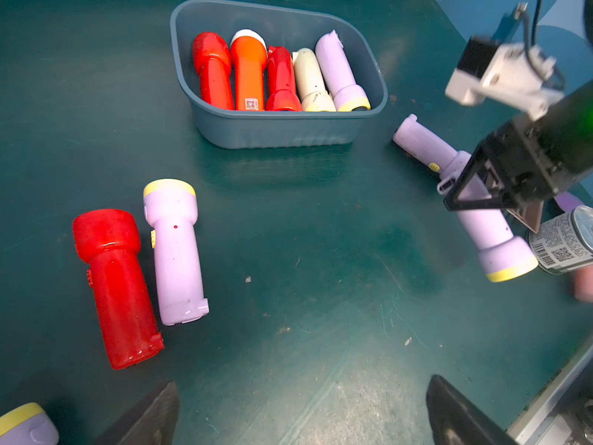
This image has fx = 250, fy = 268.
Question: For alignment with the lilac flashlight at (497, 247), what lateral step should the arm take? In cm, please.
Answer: right: 21.1

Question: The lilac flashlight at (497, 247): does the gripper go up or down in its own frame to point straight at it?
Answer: down

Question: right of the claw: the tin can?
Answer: Yes.

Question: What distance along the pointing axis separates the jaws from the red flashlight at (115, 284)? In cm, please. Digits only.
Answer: 9.1

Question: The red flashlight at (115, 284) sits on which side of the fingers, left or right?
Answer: left

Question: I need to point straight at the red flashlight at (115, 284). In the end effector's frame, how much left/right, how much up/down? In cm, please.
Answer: left: 14.3 / down: 3.1

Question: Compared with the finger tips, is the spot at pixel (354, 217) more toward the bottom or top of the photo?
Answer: Top.

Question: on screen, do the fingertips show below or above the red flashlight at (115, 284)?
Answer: Below.

